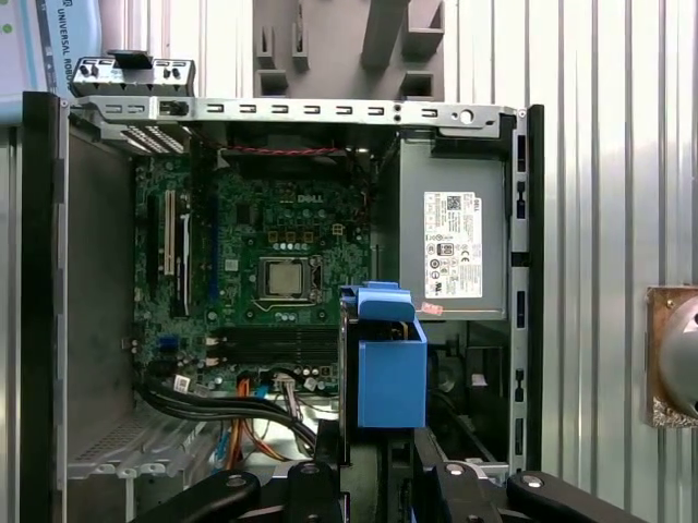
I'm wondering how far pixel (645, 428) is from the grey power supply box at (453, 245). Measure in metres. Return JSON.
Answer: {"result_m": 0.370}
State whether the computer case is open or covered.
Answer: The computer case is open, with its internal parts exposed.
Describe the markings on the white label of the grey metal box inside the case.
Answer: Black printed text, symbols and a square code
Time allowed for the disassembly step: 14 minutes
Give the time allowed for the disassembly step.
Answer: The disassembly step is allowed 14 minutes.
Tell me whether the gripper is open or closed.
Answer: The gripper is closed around the blue-framed object.
What depth would a depth sensor at the camera report for pixel (216, 218) (metres)? Return JSON.
Answer: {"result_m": 0.441}
Quick one: depth of the grey power supply box at (453, 245) (metres)? Return JSON.
Answer: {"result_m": 0.315}
